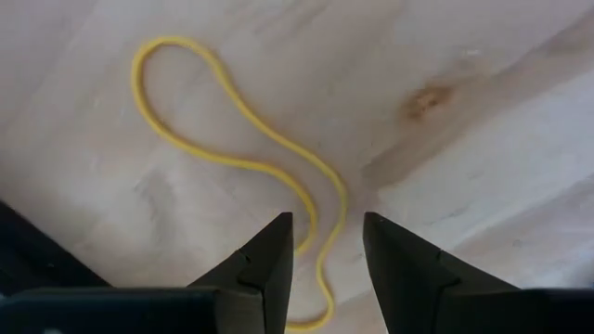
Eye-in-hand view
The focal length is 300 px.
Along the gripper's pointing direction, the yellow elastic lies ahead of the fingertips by 0.009 m.
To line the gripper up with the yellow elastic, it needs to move 0.050 m to the left.
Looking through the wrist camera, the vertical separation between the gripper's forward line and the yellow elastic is 0.062 m up.
